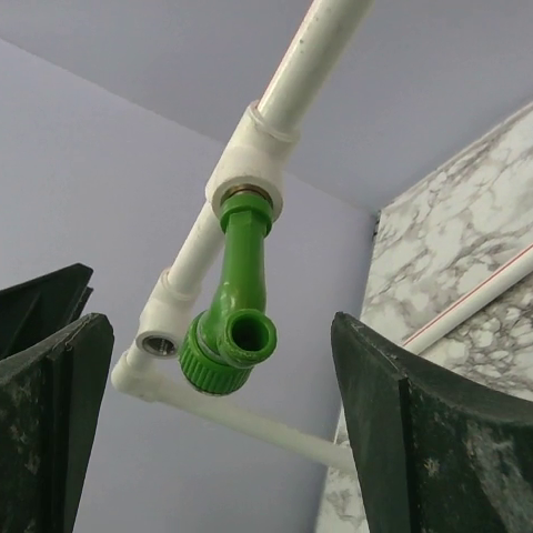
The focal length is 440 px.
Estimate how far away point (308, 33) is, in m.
0.20
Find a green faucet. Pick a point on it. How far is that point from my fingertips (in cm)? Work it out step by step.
Where the fingertips would meet: pixel (219, 326), depth ≈ 14.9 cm
Green faucet: pixel (239, 305), depth ≈ 17.3 cm
Ahead = object depth - fingertip depth = 17.3 - 14.9 = 2.4 cm
Right of the fingertips ≈ 0.7 cm
Down from the fingertips ≈ -0.5 cm
Total distance = sqrt(ahead^2 + right^2 + down^2) = sqrt(2.4^2 + 0.7^2 + (-0.5)^2) = 2.5 cm
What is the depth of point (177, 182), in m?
0.85
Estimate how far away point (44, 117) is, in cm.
79.1
